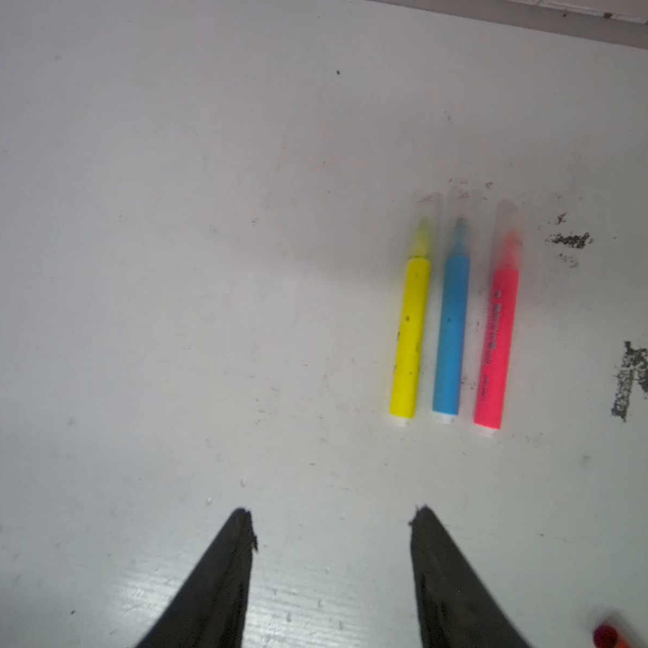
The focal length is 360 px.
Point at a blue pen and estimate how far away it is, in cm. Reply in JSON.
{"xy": [458, 262], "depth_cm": 23.0}
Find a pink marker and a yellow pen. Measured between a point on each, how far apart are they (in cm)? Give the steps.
Pink marker: pixel (508, 244), depth ≈ 23.4 cm
Yellow pen: pixel (418, 266), depth ≈ 23.0 cm
Gap across the image ≈ 6.0 cm
Depth gap = 23.4 − 23.0 = 0.4 cm
Straight-line distance = √(gap across the image² + depth gap²) = √(6.0² + 0.4²) = 6.0 cm
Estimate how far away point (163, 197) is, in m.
0.25
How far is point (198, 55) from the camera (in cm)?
26.3
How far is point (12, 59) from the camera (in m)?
0.27
